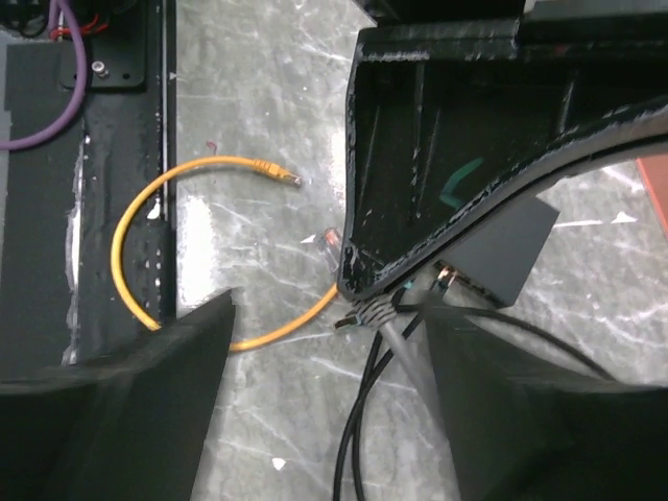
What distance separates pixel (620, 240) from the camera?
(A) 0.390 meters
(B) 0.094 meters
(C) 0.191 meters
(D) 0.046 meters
A
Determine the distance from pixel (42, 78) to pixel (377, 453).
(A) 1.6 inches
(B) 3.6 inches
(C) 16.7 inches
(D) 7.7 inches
C
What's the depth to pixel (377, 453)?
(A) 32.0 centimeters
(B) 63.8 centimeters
A
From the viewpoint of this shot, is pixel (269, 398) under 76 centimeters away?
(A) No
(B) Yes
B
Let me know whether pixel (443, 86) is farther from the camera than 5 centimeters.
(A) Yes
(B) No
A
